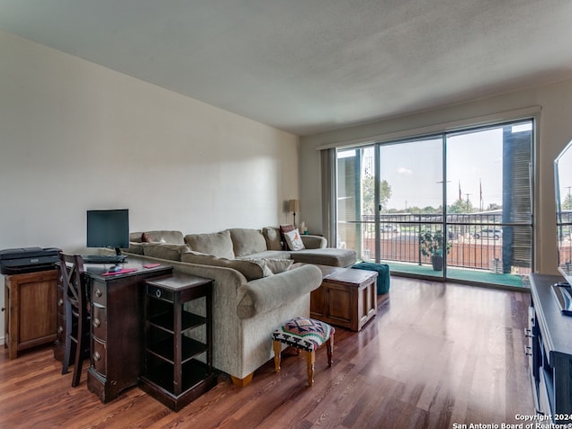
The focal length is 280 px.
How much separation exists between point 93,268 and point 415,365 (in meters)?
2.47

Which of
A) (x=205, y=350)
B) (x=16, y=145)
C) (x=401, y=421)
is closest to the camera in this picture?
(x=401, y=421)

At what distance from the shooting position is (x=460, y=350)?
236 centimetres

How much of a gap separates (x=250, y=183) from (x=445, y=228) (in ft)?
11.0

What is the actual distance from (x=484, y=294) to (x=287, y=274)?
3.31 meters

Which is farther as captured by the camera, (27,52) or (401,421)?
(27,52)

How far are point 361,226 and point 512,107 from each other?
288 cm

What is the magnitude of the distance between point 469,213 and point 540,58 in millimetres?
2163

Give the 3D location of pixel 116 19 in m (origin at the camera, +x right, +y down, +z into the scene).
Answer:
(-1.39, -1.61, 2.33)

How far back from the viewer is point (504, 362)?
216cm

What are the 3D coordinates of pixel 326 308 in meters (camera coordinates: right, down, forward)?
(0.43, 1.00, 3.00)

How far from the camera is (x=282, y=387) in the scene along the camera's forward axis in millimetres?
1914

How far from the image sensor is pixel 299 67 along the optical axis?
3119 mm

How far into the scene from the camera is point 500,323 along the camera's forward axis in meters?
2.91

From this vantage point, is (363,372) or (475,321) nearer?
(363,372)

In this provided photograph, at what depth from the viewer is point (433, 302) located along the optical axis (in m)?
3.57

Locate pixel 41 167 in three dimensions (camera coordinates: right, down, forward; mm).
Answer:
(-2337, -448, 2715)

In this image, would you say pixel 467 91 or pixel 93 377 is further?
pixel 467 91

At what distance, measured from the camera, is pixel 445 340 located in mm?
2549

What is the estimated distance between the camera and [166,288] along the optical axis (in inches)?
67.5

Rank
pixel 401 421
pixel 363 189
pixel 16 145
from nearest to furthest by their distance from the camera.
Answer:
pixel 401 421, pixel 16 145, pixel 363 189

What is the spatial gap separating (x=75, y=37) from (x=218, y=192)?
2.41 meters

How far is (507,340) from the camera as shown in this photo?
2.53m
